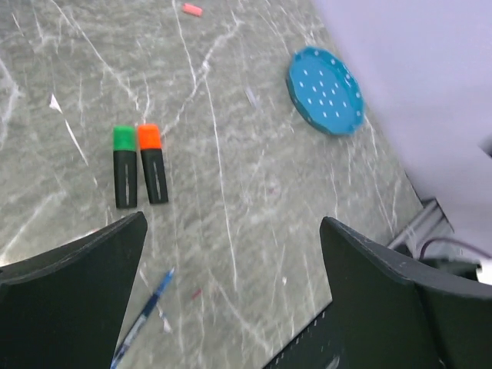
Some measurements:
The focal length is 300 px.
1. Given that the blue ballpoint won't move, must the blue perforated plate at (324, 91) go left or right to reach it?
left
2. Left or right: which way does the green cap at (124, 138) travel to reach the blue perforated plate at (324, 91) in this shot?
right
3. To get the blue perforated plate at (324, 91) over to the orange cap at (149, 136), would it have to go right or left in the image?
left
4. Is the blue ballpoint at a larger or smaller distance from the camera than the blue perforated plate at (324, 91)? Say farther or closer.
closer
5. Looking at this image, is the orange cap at (149, 136) too wide for a gripper whose fingers open to 0.5 inches?
yes
6. Does the green cap at (124, 138) measure less than 0.6 inches in width?
no
7. Would a robot that picked up the blue perforated plate at (324, 91) and carried it to the orange cap at (149, 136) need to move it farther from the camera or closer to the camera?
closer
8. Picture-wise, does getting the green cap at (124, 138) to the blue ballpoint require moving it down or up?
down
